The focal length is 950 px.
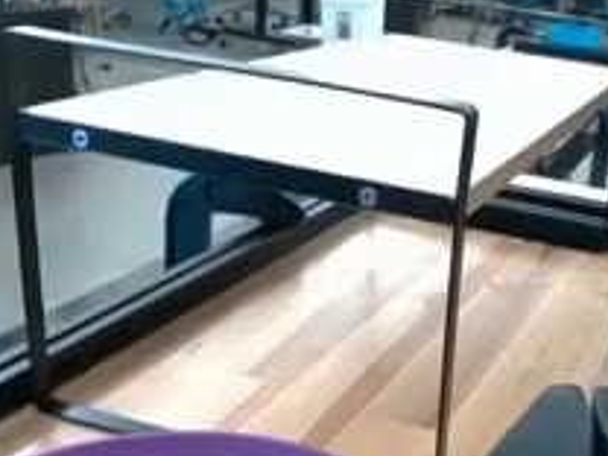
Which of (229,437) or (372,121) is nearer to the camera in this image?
(229,437)

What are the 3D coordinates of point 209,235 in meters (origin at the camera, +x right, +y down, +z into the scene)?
(-0.062, 0.006, 0.687)

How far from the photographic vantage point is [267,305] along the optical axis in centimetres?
61.3

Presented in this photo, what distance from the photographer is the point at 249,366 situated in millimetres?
533

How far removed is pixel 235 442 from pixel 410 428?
0.106 metres

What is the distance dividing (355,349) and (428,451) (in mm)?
114

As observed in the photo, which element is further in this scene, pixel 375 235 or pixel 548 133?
pixel 375 235

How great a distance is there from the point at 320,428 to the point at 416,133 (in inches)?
6.01

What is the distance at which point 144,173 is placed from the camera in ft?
12.425

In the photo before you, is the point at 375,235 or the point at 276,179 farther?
the point at 375,235

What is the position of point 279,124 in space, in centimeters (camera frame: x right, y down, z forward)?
(-0.9, -4.6, 43.8)

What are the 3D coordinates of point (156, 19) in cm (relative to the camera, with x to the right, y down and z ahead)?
(-66.4, -98.2, 475.8)

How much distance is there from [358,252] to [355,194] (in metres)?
0.342

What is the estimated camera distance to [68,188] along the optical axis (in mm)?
3591

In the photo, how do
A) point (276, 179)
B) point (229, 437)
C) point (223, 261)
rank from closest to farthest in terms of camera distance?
1. point (276, 179)
2. point (229, 437)
3. point (223, 261)

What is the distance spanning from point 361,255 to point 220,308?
134mm

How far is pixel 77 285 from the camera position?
2.783m

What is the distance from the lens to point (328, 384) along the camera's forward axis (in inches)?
20.32

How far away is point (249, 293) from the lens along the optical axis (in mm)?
627

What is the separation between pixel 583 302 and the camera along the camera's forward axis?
0.638 metres

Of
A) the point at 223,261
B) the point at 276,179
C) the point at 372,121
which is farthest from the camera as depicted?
the point at 223,261

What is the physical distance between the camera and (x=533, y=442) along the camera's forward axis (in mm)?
84

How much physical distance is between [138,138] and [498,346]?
26.5cm
